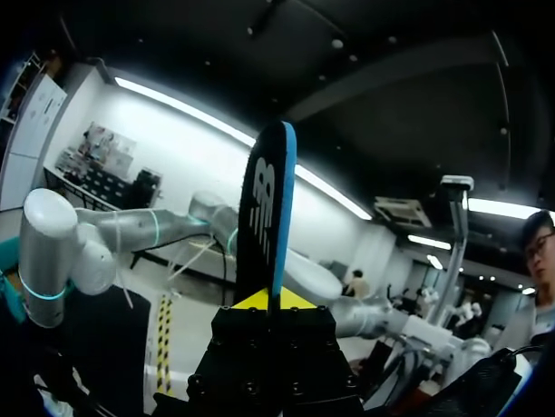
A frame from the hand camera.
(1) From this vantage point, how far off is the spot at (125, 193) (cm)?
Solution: 204.0 centimeters.
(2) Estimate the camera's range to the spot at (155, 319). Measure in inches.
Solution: 55.5 inches.
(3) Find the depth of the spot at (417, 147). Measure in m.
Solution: 2.217 meters.
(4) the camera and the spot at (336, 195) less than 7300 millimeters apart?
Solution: Yes.
